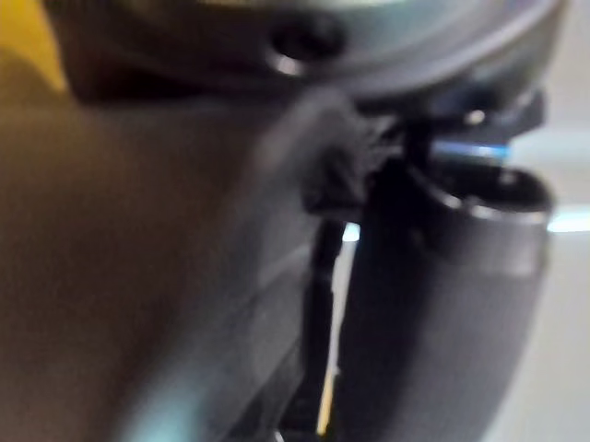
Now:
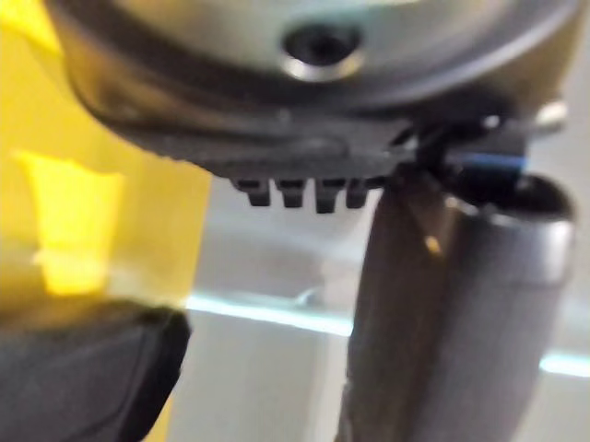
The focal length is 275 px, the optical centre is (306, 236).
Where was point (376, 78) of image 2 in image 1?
moved
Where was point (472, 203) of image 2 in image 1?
on the gripper
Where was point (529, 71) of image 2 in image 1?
moved
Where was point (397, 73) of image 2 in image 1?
moved
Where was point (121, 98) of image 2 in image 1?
moved
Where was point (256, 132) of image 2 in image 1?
moved
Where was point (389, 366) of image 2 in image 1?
on the gripper
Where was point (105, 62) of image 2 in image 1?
moved
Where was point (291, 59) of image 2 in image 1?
moved
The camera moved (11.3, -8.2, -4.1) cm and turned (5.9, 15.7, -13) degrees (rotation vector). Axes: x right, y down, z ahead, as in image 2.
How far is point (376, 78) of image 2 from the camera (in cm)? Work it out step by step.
Match in image 1: it moved, so can't triangulate
Depth by eye ≈ 4.4 cm
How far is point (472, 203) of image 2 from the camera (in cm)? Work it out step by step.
Match in image 1: it moves with the camera, so can't triangulate
Depth by eye ≈ 4.4 cm
